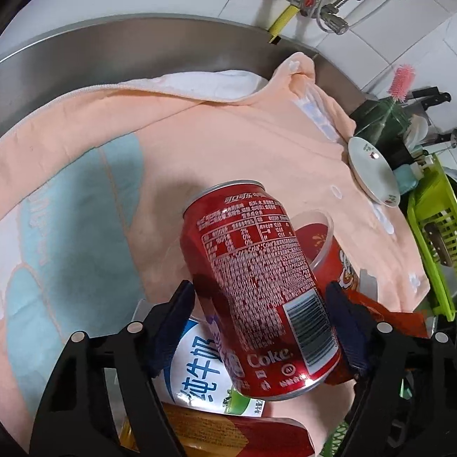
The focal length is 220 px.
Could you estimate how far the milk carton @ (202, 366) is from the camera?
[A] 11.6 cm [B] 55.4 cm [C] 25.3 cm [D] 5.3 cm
[A] 11.6 cm
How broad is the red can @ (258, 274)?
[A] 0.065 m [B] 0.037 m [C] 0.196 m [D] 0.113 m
[A] 0.065 m
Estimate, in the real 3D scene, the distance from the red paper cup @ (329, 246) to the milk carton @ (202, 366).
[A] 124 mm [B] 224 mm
[A] 124 mm
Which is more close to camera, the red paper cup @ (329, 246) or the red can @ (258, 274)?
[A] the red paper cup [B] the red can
[B] the red can
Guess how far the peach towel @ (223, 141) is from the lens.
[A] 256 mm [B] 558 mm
[A] 256 mm
